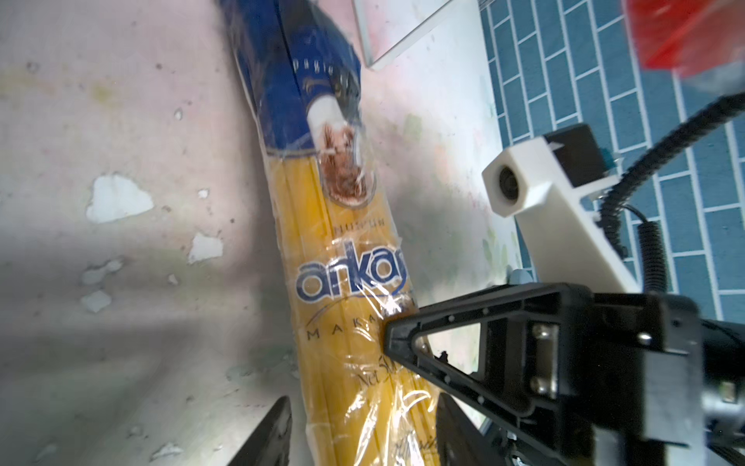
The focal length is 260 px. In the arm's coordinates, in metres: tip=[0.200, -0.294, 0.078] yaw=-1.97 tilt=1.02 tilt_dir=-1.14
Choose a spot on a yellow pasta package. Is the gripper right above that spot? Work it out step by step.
Yellow pasta package: pixel (371, 405)
Going straight down, the gripper lands at: (322, 385)
Error right in the picture: about 0.015 m
Error up in the picture: about -0.008 m
Picture right, in the arm's axes = (cos(yaw), sin(yaw)) = (cos(-1.97), sin(-1.97)) = (-0.389, -0.921)
Picture up, in the arm's axes = (-sin(yaw), cos(yaw)) = (0.921, -0.389)
Move = error right * picture right + error up * picture up = 0.015 * (-0.389, -0.921) + (-0.008) * (0.921, -0.389) = (-0.013, -0.011) m
Target = tip + move = (0.200, -0.294) + (-0.013, -0.011) = (0.187, -0.305) m
Length of the move = sqrt((-0.013)^2 + (-0.011)^2) = 0.017 m
Lined up (within 0.02 m)? 0.017 < 0.02, so yes
